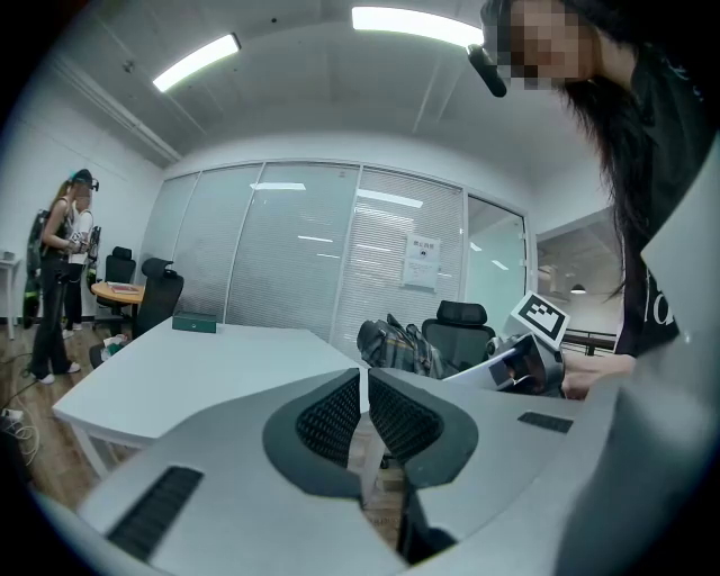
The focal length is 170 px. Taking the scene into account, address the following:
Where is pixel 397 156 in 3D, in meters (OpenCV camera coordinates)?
(0.386, -1.385, 1.517)

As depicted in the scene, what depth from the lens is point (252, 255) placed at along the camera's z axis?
4.681ft

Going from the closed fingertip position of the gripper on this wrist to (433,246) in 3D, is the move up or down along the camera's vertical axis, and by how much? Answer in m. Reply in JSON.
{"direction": "up", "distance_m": 0.423}

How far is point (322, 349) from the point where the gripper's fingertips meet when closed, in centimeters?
91.0

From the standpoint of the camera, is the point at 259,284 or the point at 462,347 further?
the point at 259,284

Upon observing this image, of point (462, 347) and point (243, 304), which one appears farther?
point (243, 304)

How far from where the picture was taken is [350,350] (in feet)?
4.570

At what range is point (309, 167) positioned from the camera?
1492mm

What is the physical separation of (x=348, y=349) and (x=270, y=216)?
56.38 inches

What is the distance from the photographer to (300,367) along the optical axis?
26.05 inches

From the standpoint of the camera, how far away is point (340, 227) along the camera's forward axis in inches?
57.33

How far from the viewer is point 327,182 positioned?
1.483 metres

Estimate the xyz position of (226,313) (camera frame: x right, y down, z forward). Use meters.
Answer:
(-1.305, 0.251, 1.389)

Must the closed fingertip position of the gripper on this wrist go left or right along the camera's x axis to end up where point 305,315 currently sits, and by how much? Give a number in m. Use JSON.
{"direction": "left", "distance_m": 0.486}

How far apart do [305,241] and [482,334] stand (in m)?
1.573

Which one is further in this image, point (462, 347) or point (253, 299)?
point (253, 299)

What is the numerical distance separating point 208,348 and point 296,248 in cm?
106.9

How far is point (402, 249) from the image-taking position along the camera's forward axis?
1.453 metres

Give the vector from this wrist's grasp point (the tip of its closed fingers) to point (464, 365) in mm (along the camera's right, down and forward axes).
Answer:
(675, 463, 860)

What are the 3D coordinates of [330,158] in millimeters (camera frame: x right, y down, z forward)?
(-321, -1349, 1501)

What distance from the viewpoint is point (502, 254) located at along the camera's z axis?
1.488 metres

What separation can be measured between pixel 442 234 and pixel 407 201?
0.452 meters

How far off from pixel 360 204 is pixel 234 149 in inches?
73.78

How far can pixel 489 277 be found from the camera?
1468mm

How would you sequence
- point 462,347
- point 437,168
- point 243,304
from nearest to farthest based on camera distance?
point 462,347, point 243,304, point 437,168

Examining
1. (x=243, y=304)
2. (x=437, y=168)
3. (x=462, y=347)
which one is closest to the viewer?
(x=462, y=347)

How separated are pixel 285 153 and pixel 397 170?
1242 millimetres
